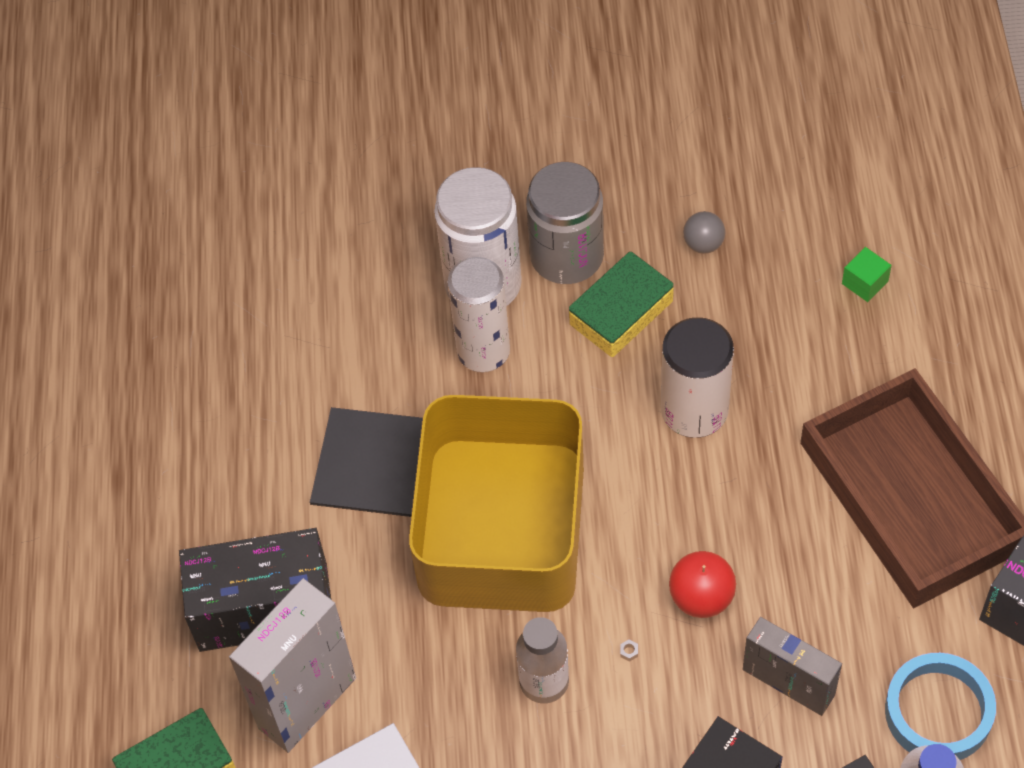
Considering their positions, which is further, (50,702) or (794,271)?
(794,271)

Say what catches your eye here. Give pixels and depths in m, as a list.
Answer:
- can [479, 314]: 2.025 m
- box [791, 666]: 1.878 m

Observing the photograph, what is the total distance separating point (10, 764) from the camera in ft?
6.360

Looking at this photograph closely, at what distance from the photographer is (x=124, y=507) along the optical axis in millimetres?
2065

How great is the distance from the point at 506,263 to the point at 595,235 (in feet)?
0.311

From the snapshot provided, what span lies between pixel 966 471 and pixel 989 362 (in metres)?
0.131

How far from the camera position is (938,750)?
1781 millimetres

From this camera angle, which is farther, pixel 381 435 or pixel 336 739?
pixel 381 435

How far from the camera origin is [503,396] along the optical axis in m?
2.108

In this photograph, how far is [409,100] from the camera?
2297 millimetres

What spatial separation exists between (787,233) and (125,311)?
2.227ft

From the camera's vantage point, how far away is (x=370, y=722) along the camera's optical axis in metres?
1.943

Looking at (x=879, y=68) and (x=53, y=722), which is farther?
(x=879, y=68)

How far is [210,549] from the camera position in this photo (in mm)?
1951

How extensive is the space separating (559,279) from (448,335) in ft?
0.411

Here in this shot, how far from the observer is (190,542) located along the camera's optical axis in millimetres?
2043

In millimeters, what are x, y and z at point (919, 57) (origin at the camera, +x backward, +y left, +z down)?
(-2295, -436, -349)

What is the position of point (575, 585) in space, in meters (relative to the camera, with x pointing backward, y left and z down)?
(-1.999, -0.059, 0.188)
